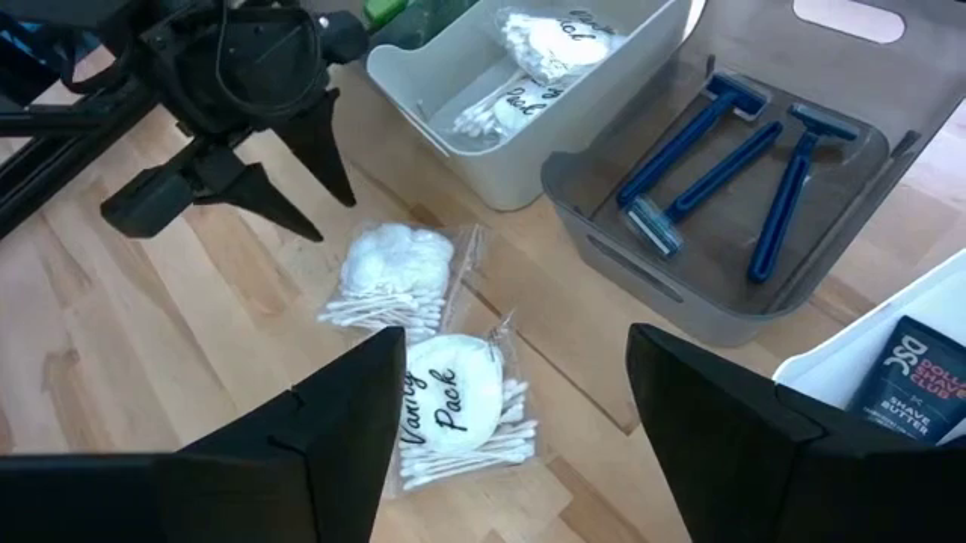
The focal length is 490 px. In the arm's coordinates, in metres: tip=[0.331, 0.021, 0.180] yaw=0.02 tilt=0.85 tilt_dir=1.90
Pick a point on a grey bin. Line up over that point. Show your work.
Grey bin: at (713, 269)
Where the gripper would land: (614, 441)
Error right in the picture ~ 0.069 m
Error up in the picture ~ 0.096 m
Picture right, in the arm's axes = (cos(yaw), sin(yaw)) = (cos(0.02), sin(0.02)) = (1.000, 0.020)
Picture up, in the arm's axes = (-sin(yaw), cos(yaw)) = (-0.020, 1.000)
Move = error right * picture right + error up * picture up = 0.069 * (1.000, 0.020) + 0.096 * (-0.020, 1.000) = (0.067, 0.097) m
Target = tip + move = (0.331, 0.021) + (0.067, 0.097) = (0.398, 0.118) m
Length of the move = sqrt(0.067**2 + 0.097**2) = 0.118 m
Lined up before the move (within 0.02 m)? 0.118 >= 0.02, so no
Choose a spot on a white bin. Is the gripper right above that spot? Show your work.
White bin: at (498, 168)
Where the gripper would land: (614, 441)
Error right in the picture ~ -0.044 m
Error up in the picture ~ 0.152 m
Picture right, in the arm's axes = (cos(yaw), sin(yaw)) = (cos(0.02), sin(0.02)) = (1.000, 0.020)
Picture up, in the arm's axes = (-sin(yaw), cos(yaw)) = (-0.020, 1.000)
Move = error right * picture right + error up * picture up = -0.044 * (1.000, 0.020) + 0.152 * (-0.020, 1.000) = (-0.047, 0.151) m
Target = tip + move = (0.331, 0.021) + (-0.047, 0.151) = (0.284, 0.172) m
Length of the move = sqrt((-0.047)**2 + 0.151**2) = 0.158 m
Lined up (within 0.02 m)? 0.158 >= 0.02, so no
